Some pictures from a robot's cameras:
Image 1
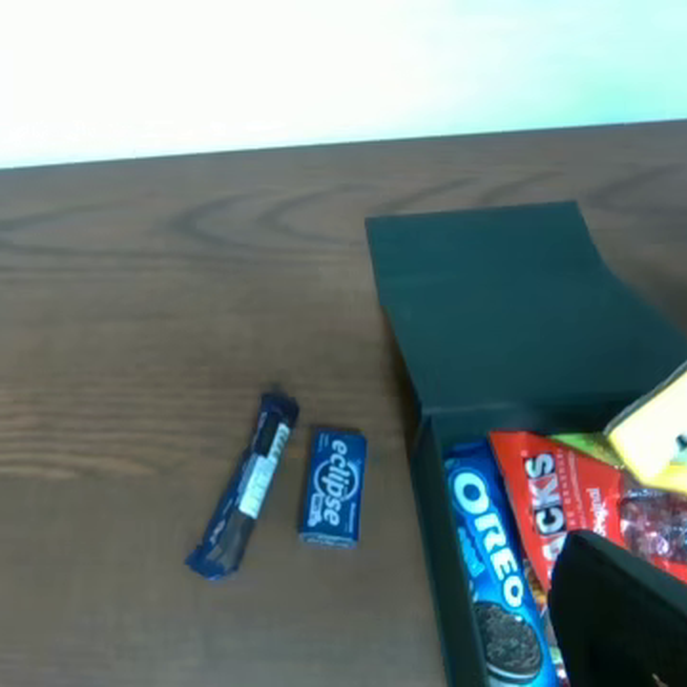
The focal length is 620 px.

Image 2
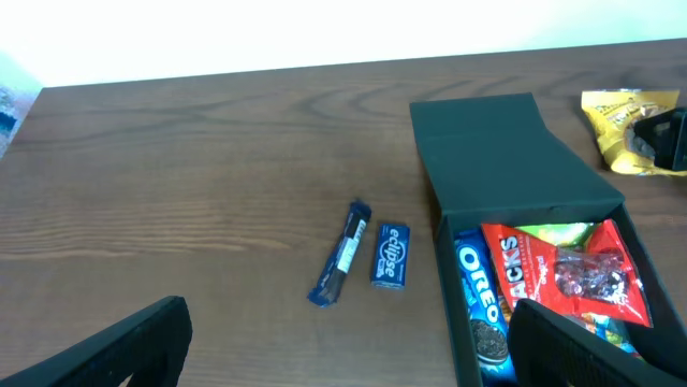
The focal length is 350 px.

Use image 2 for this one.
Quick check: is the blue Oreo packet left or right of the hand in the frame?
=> Right
